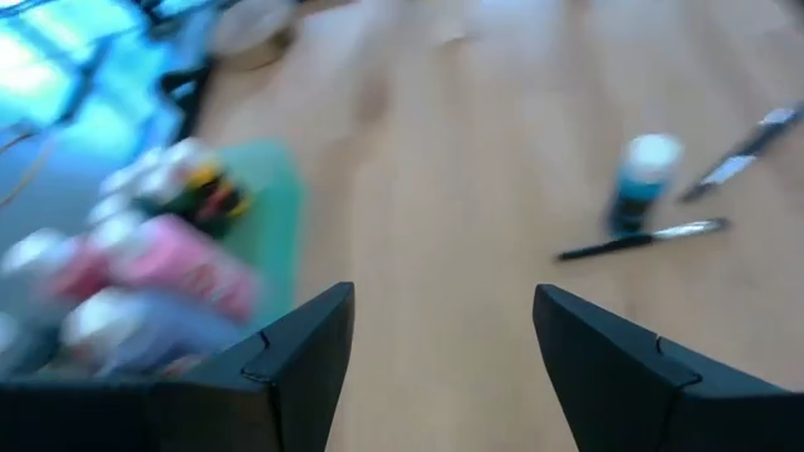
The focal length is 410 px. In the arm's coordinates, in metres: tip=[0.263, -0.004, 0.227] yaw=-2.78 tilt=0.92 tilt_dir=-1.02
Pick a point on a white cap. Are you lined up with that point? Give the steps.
White cap: pixel (40, 255)
Where the gripper would land if it went straight down: (500, 414)
Gap right in the image ≈ -0.302 m
Gap up in the image ≈ 0.096 m
Image right, in the arm's axes = (cos(yaw), sin(yaw)) = (cos(-2.78), sin(-2.78)) = (-0.935, -0.354)
Image up, in the arm's axes = (-sin(yaw), cos(yaw)) = (0.354, -0.935)
Move = gap right × image right + gap up × image up = -0.302 × (-0.935, -0.354) + 0.096 × (0.354, -0.935) = (0.316, 0.017) m
Target = tip + move = (0.263, -0.004) + (0.316, 0.017) = (0.579, 0.013) m
Distance to move = √(0.316² + 0.017²) = 0.316 m
Lined up (within 0.02 m)? 0.316 ≥ 0.02, so no
